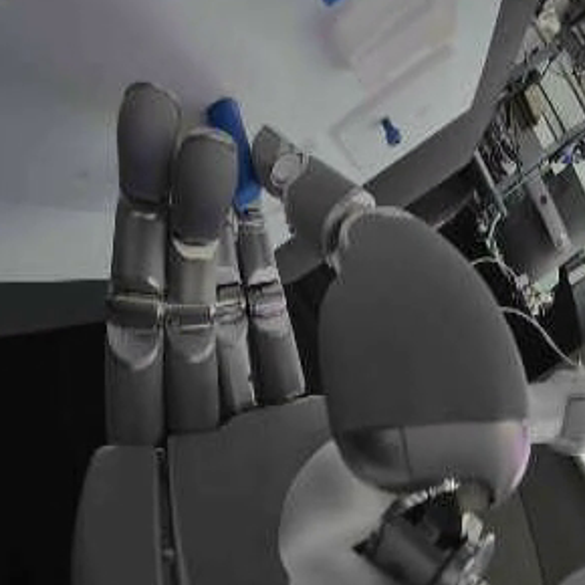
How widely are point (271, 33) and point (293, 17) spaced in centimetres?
1.2

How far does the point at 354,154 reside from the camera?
0.24m

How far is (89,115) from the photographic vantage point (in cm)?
8.8

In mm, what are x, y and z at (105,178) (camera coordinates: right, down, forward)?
(-105, -47, 125)

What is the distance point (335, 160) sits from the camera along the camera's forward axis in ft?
0.78

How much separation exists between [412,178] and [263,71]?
413 millimetres

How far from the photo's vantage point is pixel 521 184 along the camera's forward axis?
3.151 feet

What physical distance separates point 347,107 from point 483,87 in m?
0.21

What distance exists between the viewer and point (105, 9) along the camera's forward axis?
57 millimetres

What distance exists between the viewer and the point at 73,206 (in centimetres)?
12.7

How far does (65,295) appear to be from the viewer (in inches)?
9.47

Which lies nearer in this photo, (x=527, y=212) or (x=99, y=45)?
(x=99, y=45)

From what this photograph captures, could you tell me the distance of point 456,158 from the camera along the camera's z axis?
0.48m

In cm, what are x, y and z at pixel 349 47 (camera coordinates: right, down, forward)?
(3.2, -10.9, 12.3)

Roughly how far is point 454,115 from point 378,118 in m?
0.16

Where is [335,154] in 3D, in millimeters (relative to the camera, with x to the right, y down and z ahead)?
(39, -99, 228)

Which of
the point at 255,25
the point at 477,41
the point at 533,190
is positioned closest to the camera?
the point at 255,25

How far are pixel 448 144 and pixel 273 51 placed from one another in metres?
0.38

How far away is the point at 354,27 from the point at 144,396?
0.531 ft

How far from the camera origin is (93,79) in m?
0.08

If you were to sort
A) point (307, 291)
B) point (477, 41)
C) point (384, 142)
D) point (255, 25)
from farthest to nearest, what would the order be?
point (307, 291), point (384, 142), point (477, 41), point (255, 25)

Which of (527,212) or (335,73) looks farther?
(527,212)
